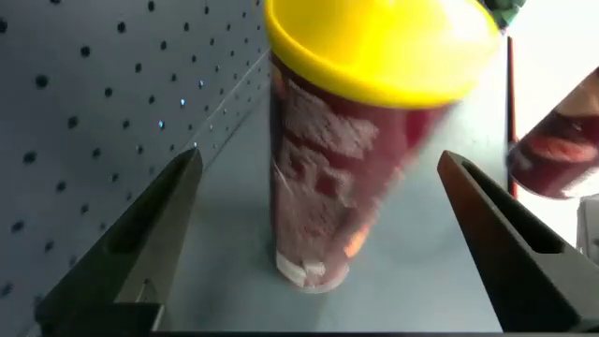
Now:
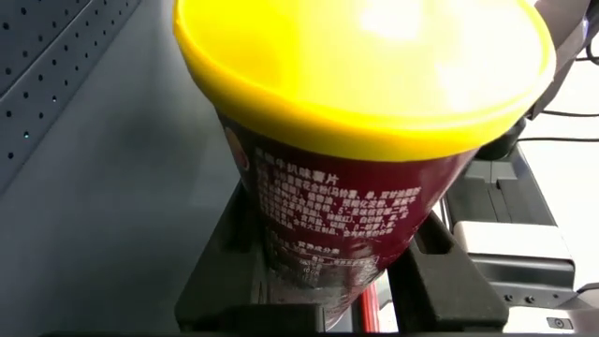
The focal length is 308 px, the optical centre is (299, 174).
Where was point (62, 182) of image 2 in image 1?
[257, 161]
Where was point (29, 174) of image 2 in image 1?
[233, 148]
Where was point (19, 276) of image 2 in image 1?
[225, 232]
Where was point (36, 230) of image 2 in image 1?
[238, 198]
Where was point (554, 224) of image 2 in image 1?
out of view
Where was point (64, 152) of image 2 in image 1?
[259, 135]
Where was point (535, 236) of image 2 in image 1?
out of view
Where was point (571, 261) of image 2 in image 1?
out of view
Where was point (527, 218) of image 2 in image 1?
out of view
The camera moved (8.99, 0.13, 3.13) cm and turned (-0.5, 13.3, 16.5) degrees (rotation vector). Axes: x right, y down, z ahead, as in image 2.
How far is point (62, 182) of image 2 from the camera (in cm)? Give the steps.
Match in image 1: (257, 161)
Lens distortion: small
With the camera's turn undone = (257, 161) rotated by (0.5, -13.3, -16.5) degrees = (179, 181)
Shift in x = 179 - 62 = 117 px
Pixels from centre = 179 - 299 = -120 px
Depth = (focal length * move right - pixels from centre * move ahead) / shift = (308 * 8.99 - (-120) * 3.13) / 117 = (2768.92 - (-375.6)) / 117 = 3144.52 / 117 = 26.9 cm
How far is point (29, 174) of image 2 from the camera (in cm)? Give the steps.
Match in image 1: (233, 148)
Lens distortion: small
With the camera's turn undone = (233, 148) rotated by (0.5, -13.3, -16.5) degrees = (148, 175)
Shift in x = 148 - 29 = 119 px
Pixels from centre = 148 - 299 = -151 px
Depth = (focal length * move right - pixels from centre * move ahead) / shift = (308 * 8.99 - (-151) * 3.13) / 119 = (2768.92 - (-472.63)) / 119 = 3241.55 / 119 = 27.2 cm
